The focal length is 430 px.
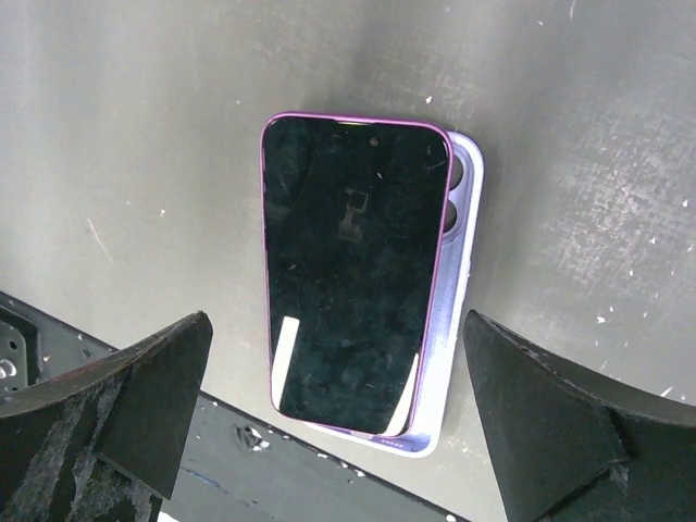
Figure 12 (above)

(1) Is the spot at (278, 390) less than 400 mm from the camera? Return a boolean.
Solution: true
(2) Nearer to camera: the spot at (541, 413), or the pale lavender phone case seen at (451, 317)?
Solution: That would be the spot at (541, 413).
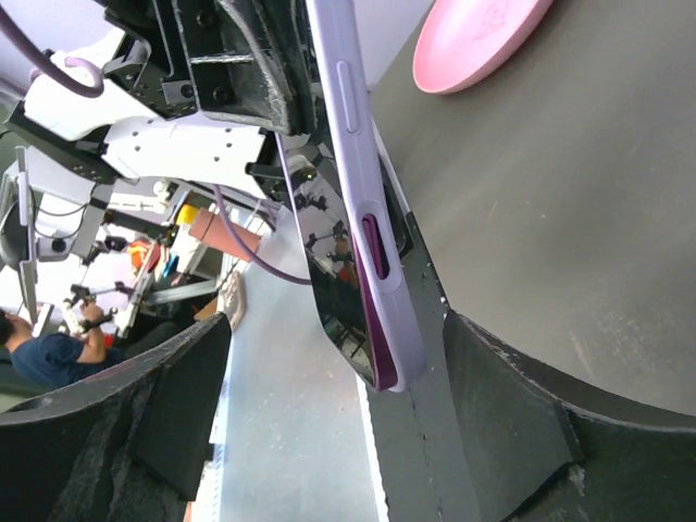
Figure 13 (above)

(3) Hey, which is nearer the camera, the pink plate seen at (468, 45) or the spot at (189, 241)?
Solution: The pink plate seen at (468, 45) is closer.
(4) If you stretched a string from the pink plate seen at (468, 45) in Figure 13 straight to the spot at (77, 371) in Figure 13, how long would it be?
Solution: ~2669 mm
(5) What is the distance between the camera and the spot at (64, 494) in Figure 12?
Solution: It's roughly 71 mm from the lens.
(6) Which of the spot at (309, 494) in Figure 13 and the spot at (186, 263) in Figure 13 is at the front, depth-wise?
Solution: Should be the spot at (309, 494) in Figure 13.
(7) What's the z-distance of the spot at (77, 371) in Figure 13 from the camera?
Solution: Looks like 2378 mm.
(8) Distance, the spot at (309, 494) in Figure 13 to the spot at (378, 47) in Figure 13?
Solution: Approximately 626 mm.
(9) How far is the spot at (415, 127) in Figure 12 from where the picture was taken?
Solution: Roughly 143 mm from the viewpoint.
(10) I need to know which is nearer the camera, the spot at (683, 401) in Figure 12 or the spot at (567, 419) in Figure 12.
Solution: The spot at (567, 419) in Figure 12 sits closer.
